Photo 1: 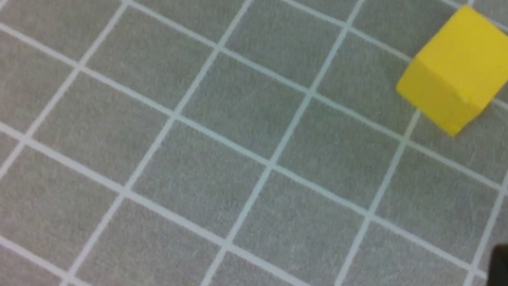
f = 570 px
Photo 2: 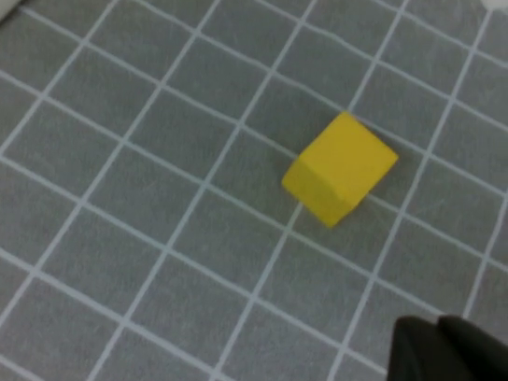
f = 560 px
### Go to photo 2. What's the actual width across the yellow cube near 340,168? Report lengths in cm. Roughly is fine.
5 cm

